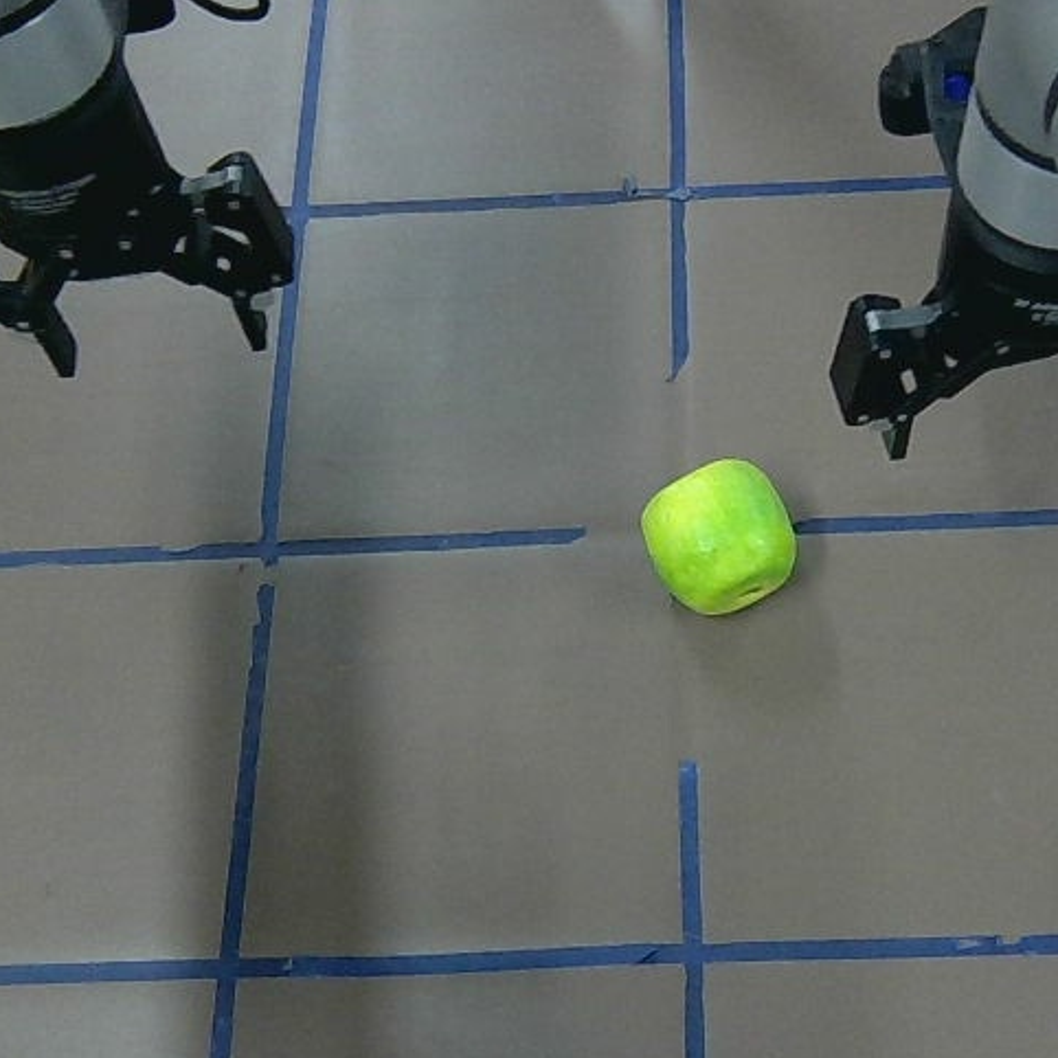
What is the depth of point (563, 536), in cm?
88.7
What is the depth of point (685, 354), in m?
0.935
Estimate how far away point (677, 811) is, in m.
0.817
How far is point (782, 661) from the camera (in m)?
0.847
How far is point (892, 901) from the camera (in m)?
0.793
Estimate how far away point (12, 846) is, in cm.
83.0
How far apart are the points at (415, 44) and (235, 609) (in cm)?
42.1
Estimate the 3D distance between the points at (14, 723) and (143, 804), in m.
0.095
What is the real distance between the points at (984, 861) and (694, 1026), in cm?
17.2
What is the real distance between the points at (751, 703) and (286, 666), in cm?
26.3
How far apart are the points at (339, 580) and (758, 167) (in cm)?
37.7
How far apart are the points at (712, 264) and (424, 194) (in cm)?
19.5
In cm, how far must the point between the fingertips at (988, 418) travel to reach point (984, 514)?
16.8
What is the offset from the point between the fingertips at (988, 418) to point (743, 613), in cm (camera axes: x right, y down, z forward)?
-10.6, 9.6, 14.5
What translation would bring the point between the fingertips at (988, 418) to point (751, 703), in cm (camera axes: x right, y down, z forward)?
-10.2, 14.5, 12.2
